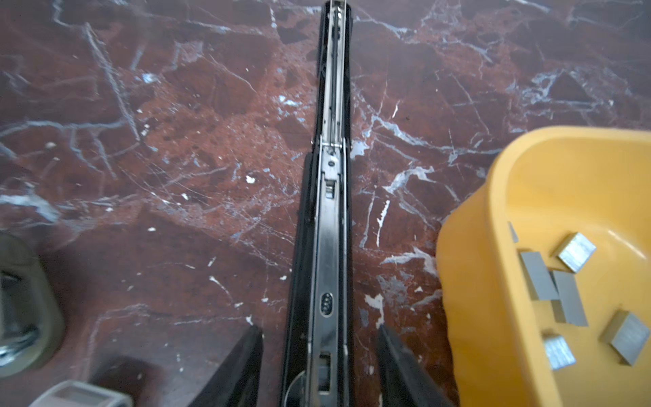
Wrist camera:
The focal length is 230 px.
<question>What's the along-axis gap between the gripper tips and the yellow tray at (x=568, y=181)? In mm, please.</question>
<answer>roughly 56 mm</answer>
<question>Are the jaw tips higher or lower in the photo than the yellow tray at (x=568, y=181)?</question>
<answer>lower</answer>
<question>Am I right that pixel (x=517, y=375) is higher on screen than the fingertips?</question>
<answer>no</answer>
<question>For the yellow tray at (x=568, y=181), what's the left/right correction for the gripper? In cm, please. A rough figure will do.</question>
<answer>right 14 cm</answer>
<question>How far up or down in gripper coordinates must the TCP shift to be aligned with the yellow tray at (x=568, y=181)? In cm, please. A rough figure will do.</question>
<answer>up 4 cm</answer>
